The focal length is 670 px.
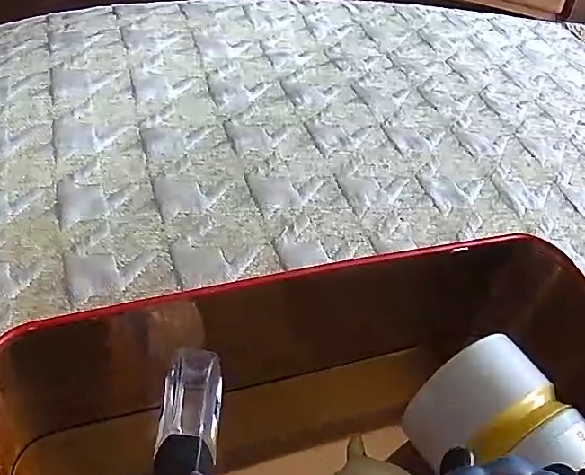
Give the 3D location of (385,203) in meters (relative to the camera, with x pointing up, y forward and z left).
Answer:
(0.016, 0.314, -0.044)

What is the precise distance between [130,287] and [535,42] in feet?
1.358

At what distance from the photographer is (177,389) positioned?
0.551 ft

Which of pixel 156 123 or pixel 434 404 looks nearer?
pixel 434 404

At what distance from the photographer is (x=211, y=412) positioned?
6.52 inches

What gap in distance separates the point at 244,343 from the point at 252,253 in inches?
3.31

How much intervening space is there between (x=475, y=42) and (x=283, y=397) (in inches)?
14.40

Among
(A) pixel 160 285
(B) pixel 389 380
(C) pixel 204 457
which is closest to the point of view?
(C) pixel 204 457

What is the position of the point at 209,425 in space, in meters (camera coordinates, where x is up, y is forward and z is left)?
(-0.047, 0.163, 0.021)

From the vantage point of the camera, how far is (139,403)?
195 mm

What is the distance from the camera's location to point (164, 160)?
316 mm

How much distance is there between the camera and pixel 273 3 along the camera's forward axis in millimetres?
459

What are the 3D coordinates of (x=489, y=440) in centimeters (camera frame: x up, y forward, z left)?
(-5.2, 16.8, -5.3)

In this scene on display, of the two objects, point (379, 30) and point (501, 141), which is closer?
point (501, 141)

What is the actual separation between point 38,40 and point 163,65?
0.258 ft

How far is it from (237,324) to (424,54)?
0.324 meters

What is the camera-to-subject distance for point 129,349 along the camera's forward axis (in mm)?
175

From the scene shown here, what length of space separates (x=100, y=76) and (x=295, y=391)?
22.0 centimetres

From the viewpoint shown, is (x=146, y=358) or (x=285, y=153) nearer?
(x=146, y=358)

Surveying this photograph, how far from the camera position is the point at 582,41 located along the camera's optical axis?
546 millimetres

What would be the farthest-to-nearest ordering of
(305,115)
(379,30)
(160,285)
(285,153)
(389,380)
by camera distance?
1. (379,30)
2. (305,115)
3. (285,153)
4. (160,285)
5. (389,380)

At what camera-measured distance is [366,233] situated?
0.972 feet

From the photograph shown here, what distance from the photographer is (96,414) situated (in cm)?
19.0
